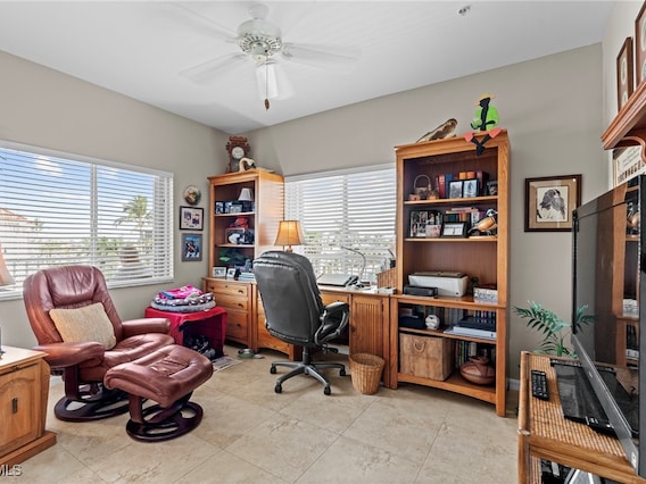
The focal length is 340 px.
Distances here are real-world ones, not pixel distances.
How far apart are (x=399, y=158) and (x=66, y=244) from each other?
3.05m

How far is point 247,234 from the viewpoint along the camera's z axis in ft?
13.5

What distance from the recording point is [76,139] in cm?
299

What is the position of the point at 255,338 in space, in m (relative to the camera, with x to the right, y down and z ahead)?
(-0.74, 1.04, 3.68)

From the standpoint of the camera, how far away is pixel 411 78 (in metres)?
3.10

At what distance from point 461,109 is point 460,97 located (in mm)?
112

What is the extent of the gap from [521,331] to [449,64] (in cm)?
227

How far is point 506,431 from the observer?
227 cm

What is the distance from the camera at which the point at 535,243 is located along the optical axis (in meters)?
2.82

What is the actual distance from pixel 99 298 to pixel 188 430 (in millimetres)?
1389

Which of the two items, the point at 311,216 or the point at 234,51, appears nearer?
the point at 234,51

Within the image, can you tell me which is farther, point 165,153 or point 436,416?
point 165,153

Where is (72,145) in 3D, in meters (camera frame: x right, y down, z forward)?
(-2.26, -0.86, 2.96)

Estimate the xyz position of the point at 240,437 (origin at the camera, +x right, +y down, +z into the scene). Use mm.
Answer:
(-517, 1220, 2101)

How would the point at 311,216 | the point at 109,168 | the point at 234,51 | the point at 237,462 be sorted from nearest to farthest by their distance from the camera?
the point at 237,462
the point at 234,51
the point at 109,168
the point at 311,216

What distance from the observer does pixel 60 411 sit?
229cm

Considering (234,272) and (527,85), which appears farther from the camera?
(234,272)

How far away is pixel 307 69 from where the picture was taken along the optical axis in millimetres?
2901

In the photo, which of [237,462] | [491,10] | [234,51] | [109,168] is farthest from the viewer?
[109,168]

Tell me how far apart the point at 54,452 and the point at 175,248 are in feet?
7.53

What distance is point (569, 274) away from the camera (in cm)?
270

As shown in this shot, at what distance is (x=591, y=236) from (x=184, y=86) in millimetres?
3293

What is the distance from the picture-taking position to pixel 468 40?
2526 mm
